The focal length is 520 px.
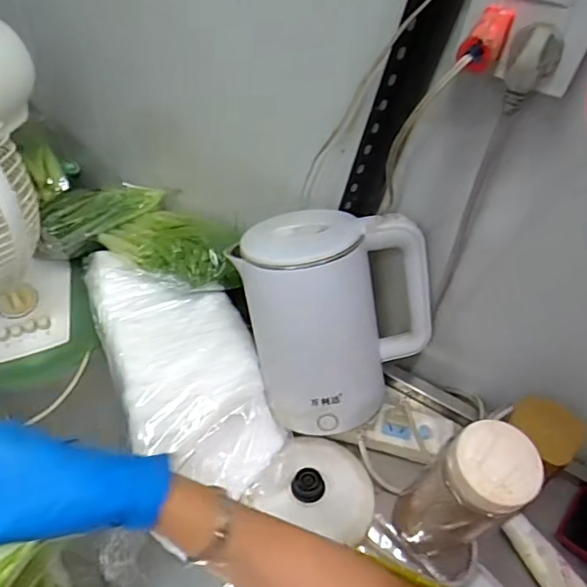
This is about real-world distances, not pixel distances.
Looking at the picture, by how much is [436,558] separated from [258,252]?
371 millimetres

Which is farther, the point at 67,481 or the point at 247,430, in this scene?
the point at 247,430

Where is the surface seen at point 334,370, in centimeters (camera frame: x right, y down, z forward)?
(4.5, 8.4, 57.0)

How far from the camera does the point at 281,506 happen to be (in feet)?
1.823

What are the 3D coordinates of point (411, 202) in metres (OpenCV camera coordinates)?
(0.128, -0.099, 0.568)

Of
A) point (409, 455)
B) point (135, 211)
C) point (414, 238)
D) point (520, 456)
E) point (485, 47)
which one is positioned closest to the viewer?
point (485, 47)

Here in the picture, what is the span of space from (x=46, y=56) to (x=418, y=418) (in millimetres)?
726

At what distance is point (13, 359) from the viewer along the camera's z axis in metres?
0.657

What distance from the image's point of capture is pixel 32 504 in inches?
10.88

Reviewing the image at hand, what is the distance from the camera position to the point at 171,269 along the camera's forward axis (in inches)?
25.51

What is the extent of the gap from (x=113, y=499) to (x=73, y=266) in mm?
509

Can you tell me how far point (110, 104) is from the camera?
0.749m

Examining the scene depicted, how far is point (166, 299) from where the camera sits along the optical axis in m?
0.682

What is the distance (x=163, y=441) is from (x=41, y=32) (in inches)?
23.59

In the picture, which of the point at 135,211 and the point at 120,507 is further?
the point at 135,211

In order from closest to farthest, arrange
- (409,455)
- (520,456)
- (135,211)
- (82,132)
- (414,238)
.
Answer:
(520,456)
(414,238)
(409,455)
(135,211)
(82,132)

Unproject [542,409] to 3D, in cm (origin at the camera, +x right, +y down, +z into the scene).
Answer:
(25.2, 11.8, 52.8)

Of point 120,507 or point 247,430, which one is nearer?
point 120,507

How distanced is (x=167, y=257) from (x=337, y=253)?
0.240 m

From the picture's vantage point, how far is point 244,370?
0.623 meters

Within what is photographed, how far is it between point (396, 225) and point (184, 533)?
0.360 m

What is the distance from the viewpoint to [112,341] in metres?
0.643

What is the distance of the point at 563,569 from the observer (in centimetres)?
54.5
